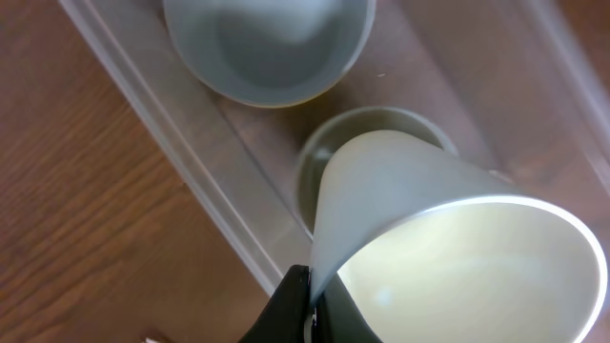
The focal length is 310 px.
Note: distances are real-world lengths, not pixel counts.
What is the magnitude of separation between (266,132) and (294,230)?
0.08m

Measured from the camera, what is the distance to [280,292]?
7.4cm

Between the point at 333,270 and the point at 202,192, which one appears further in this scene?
the point at 202,192

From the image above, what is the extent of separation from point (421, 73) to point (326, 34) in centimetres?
7.9

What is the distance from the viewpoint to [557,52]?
23.4 centimetres

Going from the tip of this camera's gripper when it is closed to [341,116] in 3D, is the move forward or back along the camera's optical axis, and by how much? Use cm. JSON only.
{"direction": "forward", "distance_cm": 14.6}

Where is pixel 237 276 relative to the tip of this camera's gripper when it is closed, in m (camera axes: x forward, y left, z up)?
(0.167, 0.058, -0.055)

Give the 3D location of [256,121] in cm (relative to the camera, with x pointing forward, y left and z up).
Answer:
(24.6, 4.0, 4.0)

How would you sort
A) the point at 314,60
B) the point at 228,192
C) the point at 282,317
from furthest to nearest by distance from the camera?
the point at 228,192 > the point at 314,60 > the point at 282,317

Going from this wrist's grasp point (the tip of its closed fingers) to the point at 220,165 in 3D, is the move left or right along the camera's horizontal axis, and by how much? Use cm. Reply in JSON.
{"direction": "left", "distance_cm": 6.9}

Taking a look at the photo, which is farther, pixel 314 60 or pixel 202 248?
pixel 202 248

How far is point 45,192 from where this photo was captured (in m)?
0.26

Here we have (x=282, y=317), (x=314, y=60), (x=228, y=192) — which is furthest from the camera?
(x=228, y=192)

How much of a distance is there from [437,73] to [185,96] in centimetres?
19.8

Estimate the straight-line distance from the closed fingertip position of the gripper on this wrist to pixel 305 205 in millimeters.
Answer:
157

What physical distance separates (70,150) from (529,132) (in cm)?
37.1

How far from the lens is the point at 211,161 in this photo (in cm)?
25.1

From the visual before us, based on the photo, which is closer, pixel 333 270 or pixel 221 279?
pixel 333 270

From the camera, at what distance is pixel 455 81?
0.783 feet

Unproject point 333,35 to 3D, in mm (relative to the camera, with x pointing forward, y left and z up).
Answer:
(230, -19, 102)

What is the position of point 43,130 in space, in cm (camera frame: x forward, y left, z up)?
(25.1, 21.7, 3.5)

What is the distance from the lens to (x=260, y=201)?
0.25 metres

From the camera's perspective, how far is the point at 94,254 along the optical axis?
0.862ft

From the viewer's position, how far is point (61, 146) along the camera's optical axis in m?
0.25

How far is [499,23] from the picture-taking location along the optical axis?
0.23 metres

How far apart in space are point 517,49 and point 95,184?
13.92 inches

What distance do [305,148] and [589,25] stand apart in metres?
0.23
